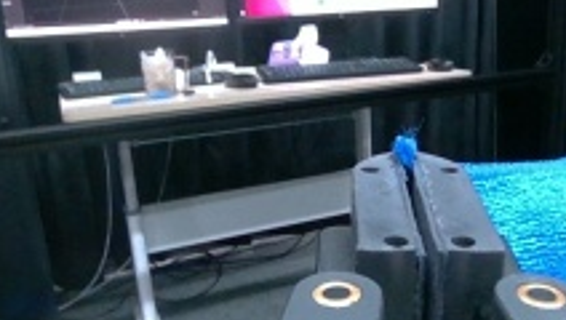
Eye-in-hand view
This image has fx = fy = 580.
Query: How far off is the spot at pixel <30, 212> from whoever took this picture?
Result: about 1484 millimetres
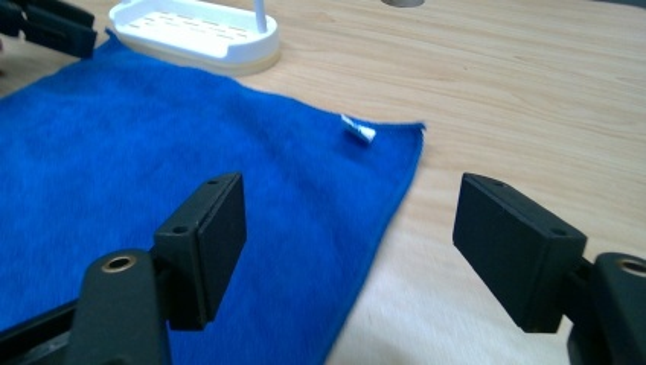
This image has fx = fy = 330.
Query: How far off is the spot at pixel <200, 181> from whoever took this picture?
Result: about 189 millimetres
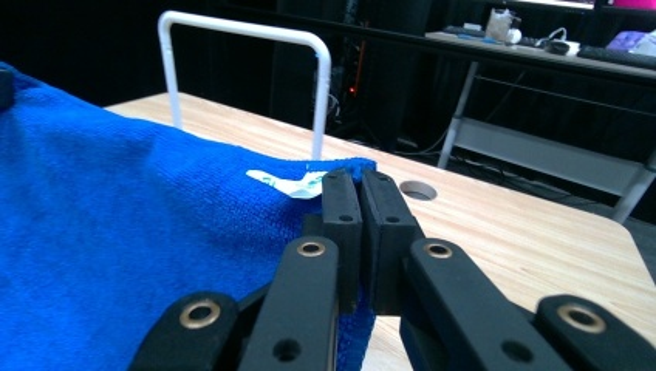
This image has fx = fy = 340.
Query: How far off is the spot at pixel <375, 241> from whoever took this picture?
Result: about 79 millimetres
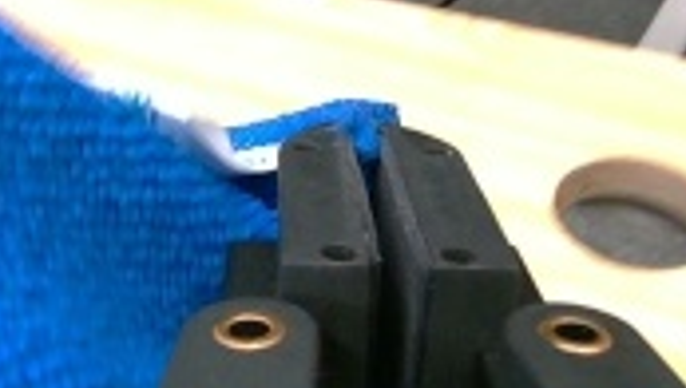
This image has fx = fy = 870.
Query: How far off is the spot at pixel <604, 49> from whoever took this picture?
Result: about 334 millimetres
